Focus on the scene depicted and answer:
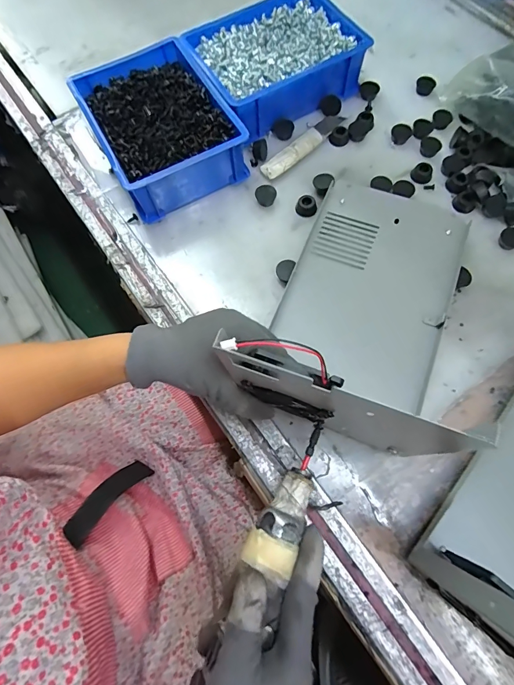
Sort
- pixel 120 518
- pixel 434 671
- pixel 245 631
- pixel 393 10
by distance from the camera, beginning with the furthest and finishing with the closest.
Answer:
pixel 393 10
pixel 120 518
pixel 434 671
pixel 245 631

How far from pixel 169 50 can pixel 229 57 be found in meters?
0.075

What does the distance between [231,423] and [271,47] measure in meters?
0.465

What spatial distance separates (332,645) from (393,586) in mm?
583

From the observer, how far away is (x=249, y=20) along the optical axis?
46.6 cm

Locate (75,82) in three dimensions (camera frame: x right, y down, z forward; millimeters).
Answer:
(-213, -306, 437)

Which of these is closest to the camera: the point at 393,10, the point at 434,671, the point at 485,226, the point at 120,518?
the point at 434,671

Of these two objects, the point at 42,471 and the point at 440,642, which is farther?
the point at 42,471

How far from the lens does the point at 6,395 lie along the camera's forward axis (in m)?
0.294

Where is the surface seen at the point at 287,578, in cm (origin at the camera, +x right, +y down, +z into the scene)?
(2.1, 16.4, 26.6)

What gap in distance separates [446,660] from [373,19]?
759 millimetres

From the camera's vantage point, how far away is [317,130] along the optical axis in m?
0.477

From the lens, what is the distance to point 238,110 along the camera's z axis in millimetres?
422

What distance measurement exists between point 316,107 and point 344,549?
20.02 inches

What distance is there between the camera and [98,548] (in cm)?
35.1

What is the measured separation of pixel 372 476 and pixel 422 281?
0.195 m

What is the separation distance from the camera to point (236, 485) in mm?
458

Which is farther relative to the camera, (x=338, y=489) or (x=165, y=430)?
(x=165, y=430)

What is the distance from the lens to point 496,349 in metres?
0.365

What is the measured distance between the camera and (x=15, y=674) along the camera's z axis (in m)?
0.183

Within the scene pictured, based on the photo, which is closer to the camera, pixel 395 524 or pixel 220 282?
pixel 395 524

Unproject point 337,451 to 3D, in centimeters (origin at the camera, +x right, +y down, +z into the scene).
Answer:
(7.4, 10.0, 34.6)

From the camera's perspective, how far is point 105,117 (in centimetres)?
42.2
